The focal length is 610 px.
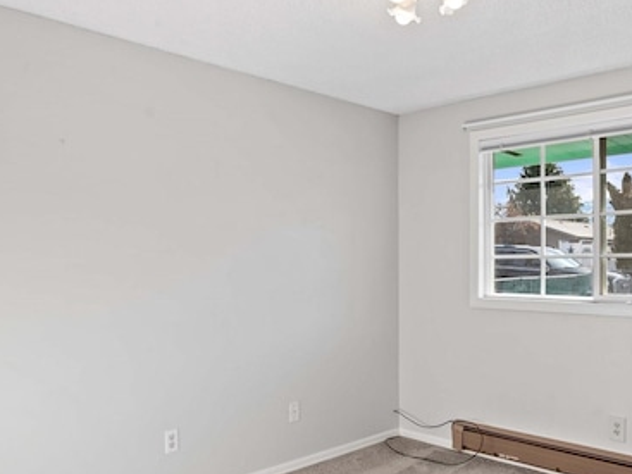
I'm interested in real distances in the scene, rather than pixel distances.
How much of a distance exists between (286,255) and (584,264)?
1.84 m

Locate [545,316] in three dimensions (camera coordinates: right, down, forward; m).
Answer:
(1.43, 0.49, 3.66)

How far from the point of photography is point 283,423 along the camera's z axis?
12.4ft

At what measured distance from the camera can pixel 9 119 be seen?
282cm

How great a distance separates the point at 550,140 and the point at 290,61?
170 centimetres

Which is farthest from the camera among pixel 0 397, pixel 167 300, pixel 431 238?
pixel 431 238

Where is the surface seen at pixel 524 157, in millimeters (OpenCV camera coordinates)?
(1381, -523, 3926)

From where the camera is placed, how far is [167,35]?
3.08 metres

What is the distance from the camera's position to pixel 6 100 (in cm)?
281

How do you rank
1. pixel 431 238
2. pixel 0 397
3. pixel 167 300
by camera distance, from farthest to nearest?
1. pixel 431 238
2. pixel 167 300
3. pixel 0 397

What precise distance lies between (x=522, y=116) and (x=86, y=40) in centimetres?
249

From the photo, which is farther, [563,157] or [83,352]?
[563,157]

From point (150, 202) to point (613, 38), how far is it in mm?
2467

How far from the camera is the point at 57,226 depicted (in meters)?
2.94

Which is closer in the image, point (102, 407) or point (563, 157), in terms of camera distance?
point (102, 407)

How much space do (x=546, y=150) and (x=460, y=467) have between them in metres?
2.07

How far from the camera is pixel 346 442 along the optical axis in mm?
4120

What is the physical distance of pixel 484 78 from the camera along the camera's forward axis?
3.59 m

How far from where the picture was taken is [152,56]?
3.27 m

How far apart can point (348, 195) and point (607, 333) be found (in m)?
1.88

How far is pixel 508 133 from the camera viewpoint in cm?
388

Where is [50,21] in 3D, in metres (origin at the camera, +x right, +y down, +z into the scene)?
(-1.19, -0.97, 2.93)

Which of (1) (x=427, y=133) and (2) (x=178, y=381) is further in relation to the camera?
(1) (x=427, y=133)
